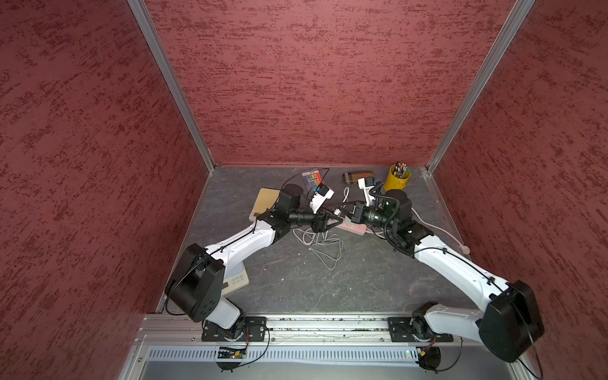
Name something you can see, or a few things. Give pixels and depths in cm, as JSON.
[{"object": "pens in cup", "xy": [401, 170], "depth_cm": 99.5}]
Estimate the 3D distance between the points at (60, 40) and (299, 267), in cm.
90.5
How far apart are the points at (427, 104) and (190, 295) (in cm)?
107.7
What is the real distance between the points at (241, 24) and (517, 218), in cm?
111.1
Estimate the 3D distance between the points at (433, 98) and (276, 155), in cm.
76.7
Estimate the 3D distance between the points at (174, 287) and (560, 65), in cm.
109.9
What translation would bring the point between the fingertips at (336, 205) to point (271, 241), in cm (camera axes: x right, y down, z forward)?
-19.1, 8.7, -14.0
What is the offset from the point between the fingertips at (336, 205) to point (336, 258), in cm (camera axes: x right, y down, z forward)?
1.3, 22.0, 14.2
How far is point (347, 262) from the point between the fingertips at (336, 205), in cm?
28.4
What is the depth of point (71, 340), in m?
0.537
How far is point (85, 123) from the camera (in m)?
0.570
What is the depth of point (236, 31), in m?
0.774
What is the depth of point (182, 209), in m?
1.005
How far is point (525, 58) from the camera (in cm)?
72.4
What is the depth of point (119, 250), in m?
0.670
